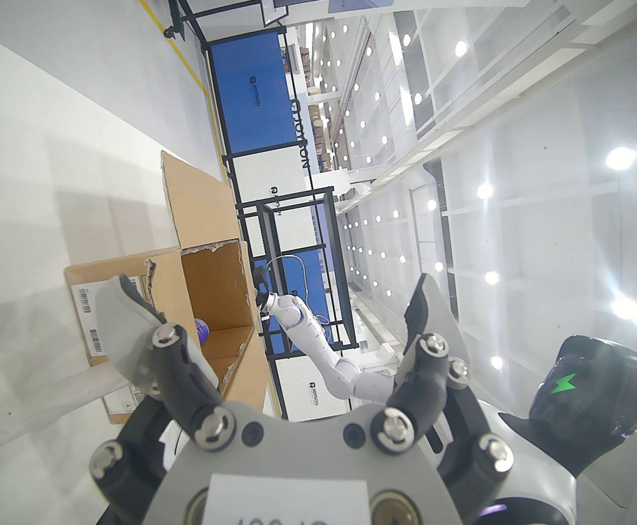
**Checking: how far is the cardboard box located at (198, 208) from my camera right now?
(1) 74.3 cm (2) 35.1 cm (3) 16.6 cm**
2

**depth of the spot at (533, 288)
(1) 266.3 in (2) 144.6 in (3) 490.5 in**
2

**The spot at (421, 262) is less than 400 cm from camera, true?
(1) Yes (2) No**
2

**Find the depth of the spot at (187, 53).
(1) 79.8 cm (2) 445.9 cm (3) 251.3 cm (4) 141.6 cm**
3

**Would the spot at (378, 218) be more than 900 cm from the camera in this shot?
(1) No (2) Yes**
1

